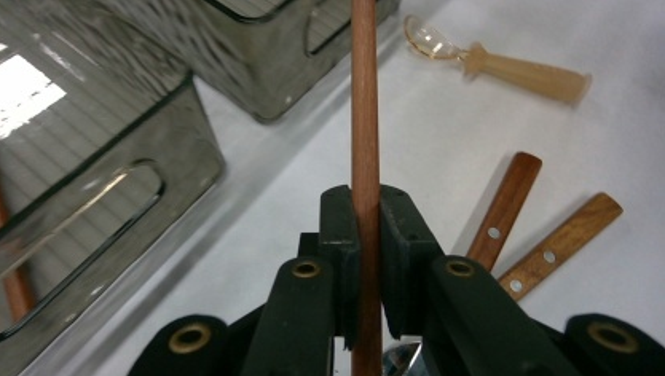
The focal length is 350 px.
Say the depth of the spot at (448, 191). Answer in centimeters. approx. 20.2 centimeters
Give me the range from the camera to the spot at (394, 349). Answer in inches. approx. 6.4 inches
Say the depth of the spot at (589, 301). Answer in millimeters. approx. 181 millimeters
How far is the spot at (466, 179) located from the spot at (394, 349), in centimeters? approx. 10.6 centimeters
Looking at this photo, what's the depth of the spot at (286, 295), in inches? approx. 2.5 inches
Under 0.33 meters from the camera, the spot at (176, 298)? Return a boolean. true
